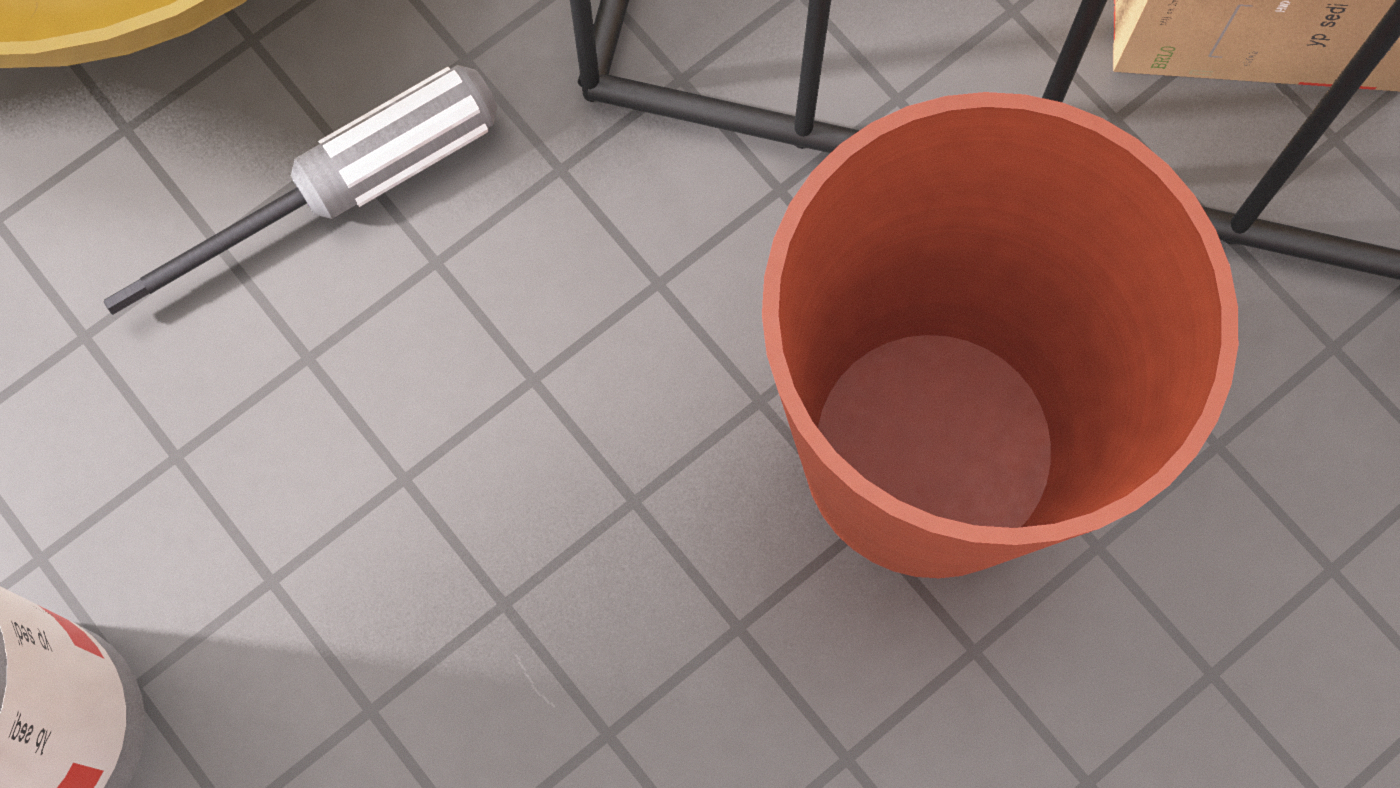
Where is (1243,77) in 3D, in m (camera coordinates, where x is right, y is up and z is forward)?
(0.134, 0.078, 0.463)

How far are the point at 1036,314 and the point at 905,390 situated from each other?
3.9 centimetres

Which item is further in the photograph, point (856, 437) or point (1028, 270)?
point (856, 437)

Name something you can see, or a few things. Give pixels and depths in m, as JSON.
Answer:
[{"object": "cup", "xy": [994, 330], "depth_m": 0.433}]

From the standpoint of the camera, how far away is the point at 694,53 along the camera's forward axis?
1.534 feet

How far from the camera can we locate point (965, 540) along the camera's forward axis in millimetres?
328

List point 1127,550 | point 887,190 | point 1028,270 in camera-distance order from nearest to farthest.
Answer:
point 887,190, point 1028,270, point 1127,550

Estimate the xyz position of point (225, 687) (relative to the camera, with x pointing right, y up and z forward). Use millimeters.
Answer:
(-107, -66, 424)

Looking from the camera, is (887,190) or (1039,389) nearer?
(887,190)

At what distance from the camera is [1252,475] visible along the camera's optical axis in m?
0.44

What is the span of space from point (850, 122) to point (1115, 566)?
12.5 centimetres

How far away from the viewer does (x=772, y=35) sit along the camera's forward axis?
469mm

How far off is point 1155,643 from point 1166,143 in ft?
0.41

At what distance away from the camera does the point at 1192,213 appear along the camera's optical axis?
0.34 m

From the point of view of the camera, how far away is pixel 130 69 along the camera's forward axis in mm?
466

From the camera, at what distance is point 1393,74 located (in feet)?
1.49

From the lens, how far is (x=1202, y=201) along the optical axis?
457 millimetres

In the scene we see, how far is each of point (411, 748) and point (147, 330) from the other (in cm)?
11.9
